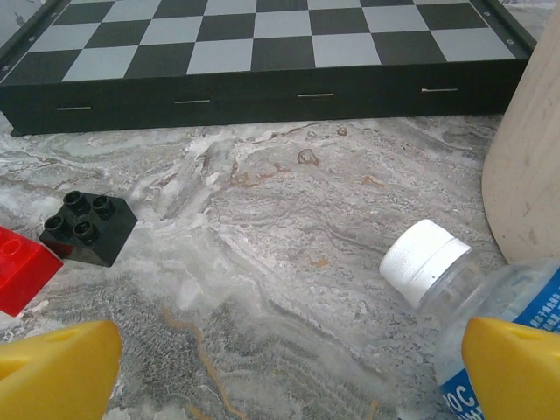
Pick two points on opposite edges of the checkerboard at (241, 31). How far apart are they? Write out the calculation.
Physical span ≈ 32.2 cm
Edge pixels: (29, 43), (484, 19)
Span in the image = √((484 − 29)² + (43 − 19)²) = 456 px
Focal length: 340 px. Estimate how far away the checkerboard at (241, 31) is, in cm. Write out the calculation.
Distance from the camera = focal length × physical span / span in the image = 340 × 32.2 / 456 = 24.0 cm
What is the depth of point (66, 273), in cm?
17.6
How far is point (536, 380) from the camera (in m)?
0.07
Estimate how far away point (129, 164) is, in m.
0.22
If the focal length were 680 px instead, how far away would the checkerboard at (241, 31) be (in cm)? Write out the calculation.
Distance from the camera = focal length × physical span / span in the image = 680 × 32.2 / 456 = 48.0 cm
